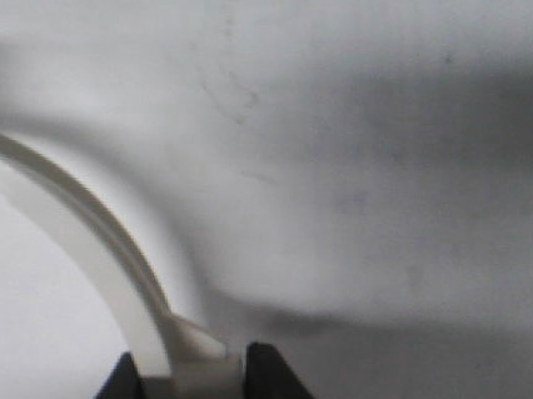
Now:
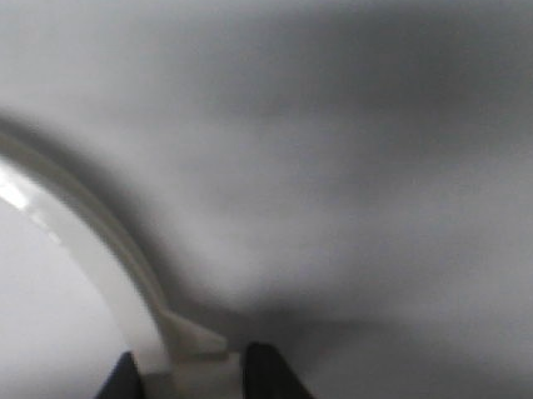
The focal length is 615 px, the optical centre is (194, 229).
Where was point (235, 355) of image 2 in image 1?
on the gripper
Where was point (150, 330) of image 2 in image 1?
moved
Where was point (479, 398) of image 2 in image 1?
out of view
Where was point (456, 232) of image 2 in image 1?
out of view
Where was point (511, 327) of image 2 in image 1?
out of view
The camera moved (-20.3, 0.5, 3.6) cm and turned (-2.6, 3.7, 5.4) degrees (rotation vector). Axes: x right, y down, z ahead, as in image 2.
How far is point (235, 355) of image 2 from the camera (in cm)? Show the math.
Match in image 1: it moves with the camera, so can't triangulate
Depth ≈ 11.2 cm
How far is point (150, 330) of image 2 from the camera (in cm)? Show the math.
Match in image 1: it moved, so can't triangulate
Depth ≈ 10.5 cm
